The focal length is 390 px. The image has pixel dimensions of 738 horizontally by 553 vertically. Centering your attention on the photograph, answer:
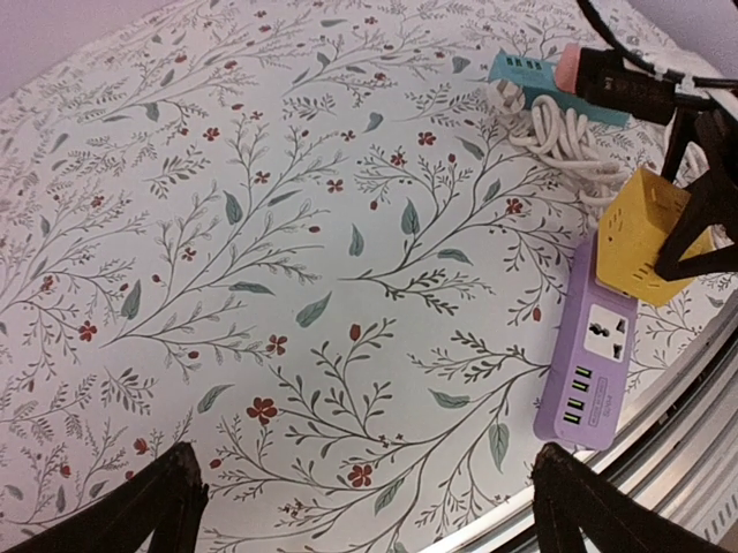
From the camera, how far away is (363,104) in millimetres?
346

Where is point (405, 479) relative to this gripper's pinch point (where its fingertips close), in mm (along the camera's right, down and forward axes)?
(25, 82, 134)

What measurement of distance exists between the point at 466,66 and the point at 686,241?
299 millimetres

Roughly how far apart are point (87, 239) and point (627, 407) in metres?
0.472

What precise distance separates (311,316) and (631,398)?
250mm

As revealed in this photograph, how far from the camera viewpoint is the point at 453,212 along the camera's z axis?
0.987ft

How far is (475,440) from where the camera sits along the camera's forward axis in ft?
0.776

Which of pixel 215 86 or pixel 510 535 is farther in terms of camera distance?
pixel 215 86

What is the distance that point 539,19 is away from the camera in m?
0.421

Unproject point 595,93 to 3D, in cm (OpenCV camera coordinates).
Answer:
(11.2, -8.6, 15.6)

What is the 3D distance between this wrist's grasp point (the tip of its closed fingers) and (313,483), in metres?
0.162

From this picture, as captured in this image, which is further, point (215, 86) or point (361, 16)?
point (361, 16)

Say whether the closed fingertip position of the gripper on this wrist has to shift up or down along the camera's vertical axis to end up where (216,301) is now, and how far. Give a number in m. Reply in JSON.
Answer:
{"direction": "up", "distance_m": 0.030}

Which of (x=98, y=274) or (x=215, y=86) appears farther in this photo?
(x=215, y=86)

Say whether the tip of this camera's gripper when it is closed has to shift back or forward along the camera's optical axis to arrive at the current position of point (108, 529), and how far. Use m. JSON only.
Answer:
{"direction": "back", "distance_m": 0.041}

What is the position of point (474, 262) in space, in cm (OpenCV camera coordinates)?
(8.1, -0.6, 28.5)

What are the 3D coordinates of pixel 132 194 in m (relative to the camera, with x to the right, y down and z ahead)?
(-0.213, -0.069, 0.311)

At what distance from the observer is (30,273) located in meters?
0.281

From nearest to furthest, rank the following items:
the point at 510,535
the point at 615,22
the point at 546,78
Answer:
the point at 510,535 → the point at 546,78 → the point at 615,22

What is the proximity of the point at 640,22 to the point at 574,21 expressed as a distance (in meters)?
0.170

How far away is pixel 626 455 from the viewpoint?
0.778 ft

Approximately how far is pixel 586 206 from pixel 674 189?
107mm

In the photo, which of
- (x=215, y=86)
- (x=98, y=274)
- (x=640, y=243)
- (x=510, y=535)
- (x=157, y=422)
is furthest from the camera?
(x=215, y=86)

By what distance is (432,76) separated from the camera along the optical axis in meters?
0.363

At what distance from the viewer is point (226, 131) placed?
13.19 inches

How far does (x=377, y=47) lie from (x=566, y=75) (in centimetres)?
20.0

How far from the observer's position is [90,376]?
0.815ft
